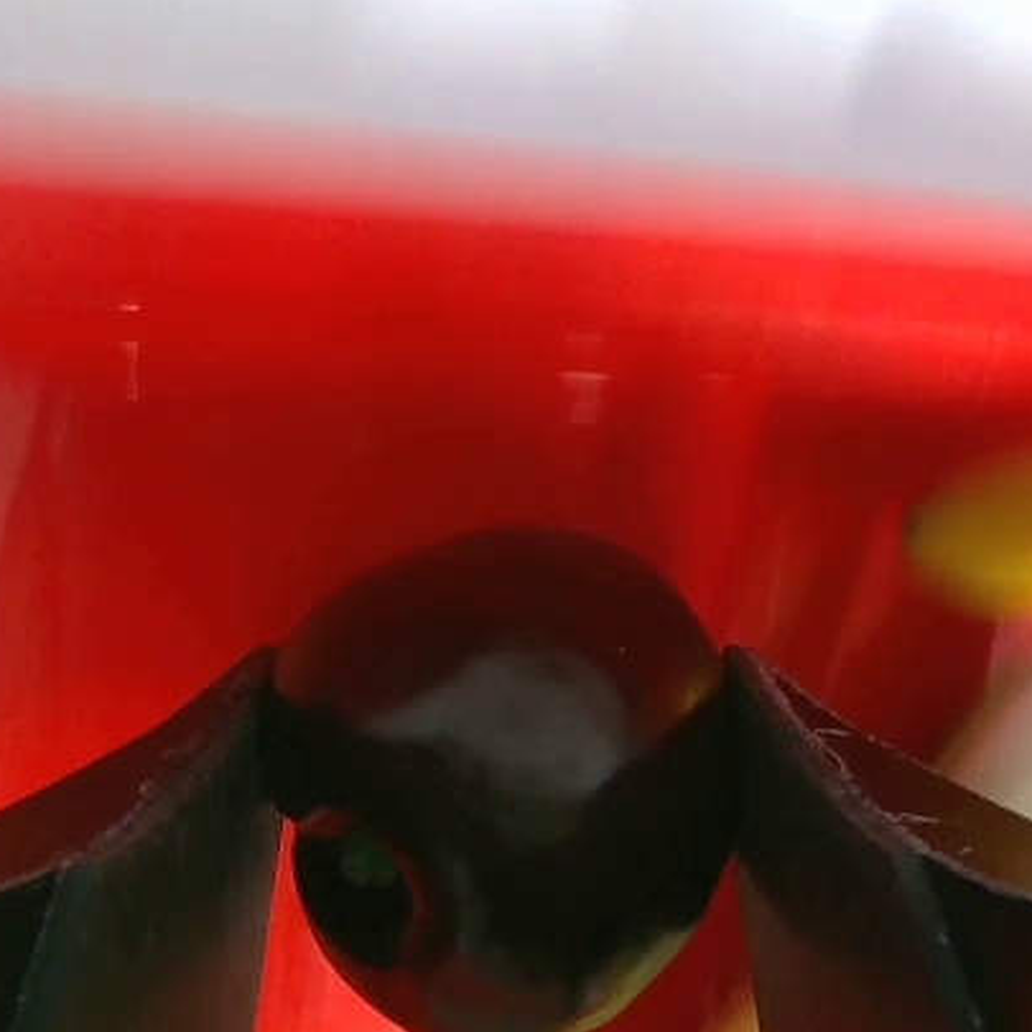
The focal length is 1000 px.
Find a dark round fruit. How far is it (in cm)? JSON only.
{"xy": [495, 747], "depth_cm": 11.0}
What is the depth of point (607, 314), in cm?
15.1
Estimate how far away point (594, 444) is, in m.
0.16
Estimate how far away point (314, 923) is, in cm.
12.3
